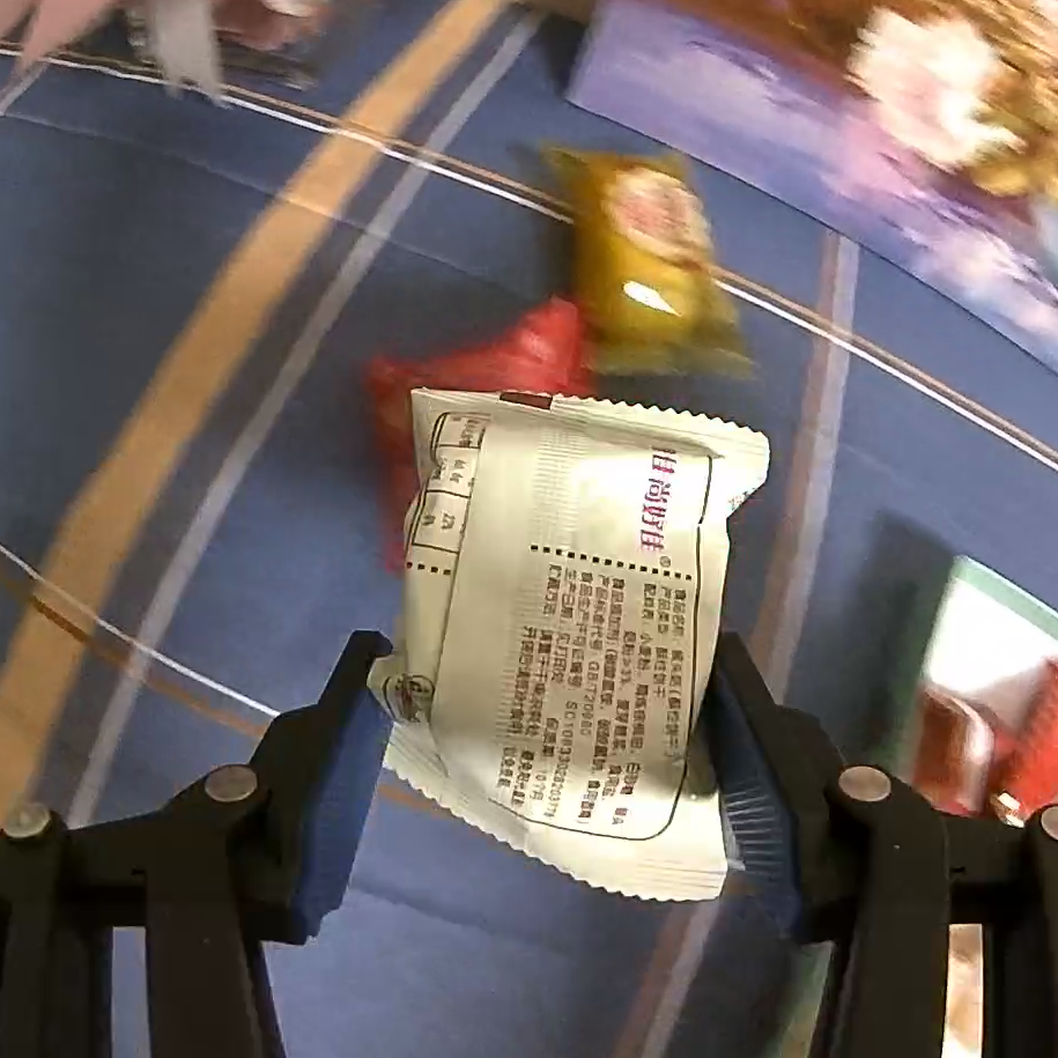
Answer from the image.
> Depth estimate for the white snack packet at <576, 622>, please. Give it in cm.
Somewhere near 10.4 cm.
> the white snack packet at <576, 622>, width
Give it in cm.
Close to 4.9 cm.
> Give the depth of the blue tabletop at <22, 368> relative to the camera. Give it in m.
The camera is 0.217 m from the blue tabletop at <22, 368>.
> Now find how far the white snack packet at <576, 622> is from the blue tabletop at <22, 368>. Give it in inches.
Just about 9.5 in.
